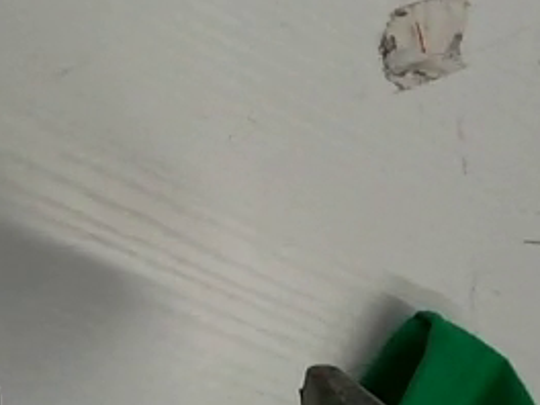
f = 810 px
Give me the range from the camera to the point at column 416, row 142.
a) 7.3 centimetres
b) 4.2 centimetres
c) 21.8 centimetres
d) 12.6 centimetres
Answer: c) 21.8 centimetres
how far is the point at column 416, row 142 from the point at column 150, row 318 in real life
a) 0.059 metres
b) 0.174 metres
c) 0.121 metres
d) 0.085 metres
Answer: d) 0.085 metres
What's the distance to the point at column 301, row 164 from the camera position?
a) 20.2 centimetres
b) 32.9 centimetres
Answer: a) 20.2 centimetres
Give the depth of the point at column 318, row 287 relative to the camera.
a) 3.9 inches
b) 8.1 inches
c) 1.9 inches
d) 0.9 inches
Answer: b) 8.1 inches
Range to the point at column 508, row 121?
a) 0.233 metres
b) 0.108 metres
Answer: a) 0.233 metres
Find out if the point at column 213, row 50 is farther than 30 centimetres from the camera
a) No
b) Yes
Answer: a) No
